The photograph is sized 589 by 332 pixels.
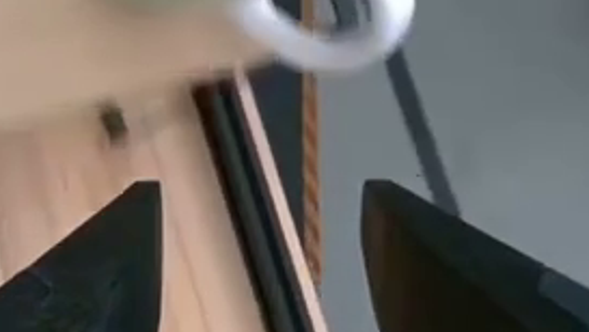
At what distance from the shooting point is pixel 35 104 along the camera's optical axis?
0.21 meters

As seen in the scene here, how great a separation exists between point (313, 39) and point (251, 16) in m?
0.03

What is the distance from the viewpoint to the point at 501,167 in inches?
75.03

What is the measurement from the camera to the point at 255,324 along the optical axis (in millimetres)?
403

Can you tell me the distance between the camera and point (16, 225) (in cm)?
33.7

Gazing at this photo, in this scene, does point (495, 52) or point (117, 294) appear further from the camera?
point (495, 52)

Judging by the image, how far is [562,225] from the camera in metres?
1.98

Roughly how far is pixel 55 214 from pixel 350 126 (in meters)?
1.39

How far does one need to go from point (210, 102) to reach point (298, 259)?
0.341 feet

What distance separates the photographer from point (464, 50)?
75.67 inches

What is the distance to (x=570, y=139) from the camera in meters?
2.07

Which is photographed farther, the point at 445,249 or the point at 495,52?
the point at 495,52

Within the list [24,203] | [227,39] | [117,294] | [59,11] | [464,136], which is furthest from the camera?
[464,136]

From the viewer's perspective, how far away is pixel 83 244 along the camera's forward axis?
79mm

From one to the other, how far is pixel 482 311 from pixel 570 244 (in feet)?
6.70

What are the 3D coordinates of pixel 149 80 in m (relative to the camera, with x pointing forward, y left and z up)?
(0.235, 0.050, 0.029)

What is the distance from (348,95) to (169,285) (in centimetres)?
138.6

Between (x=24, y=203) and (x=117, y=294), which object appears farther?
(x=24, y=203)

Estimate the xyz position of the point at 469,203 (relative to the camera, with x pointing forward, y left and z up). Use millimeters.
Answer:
(1816, -425, -87)

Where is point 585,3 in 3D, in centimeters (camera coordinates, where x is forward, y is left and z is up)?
(222.6, -89.1, 50.9)

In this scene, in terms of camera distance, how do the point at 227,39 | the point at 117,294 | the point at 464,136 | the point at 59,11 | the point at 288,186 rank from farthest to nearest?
the point at 464,136 > the point at 288,186 > the point at 227,39 > the point at 59,11 > the point at 117,294

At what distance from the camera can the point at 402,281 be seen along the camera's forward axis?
0.09m

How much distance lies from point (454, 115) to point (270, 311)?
60.00 inches
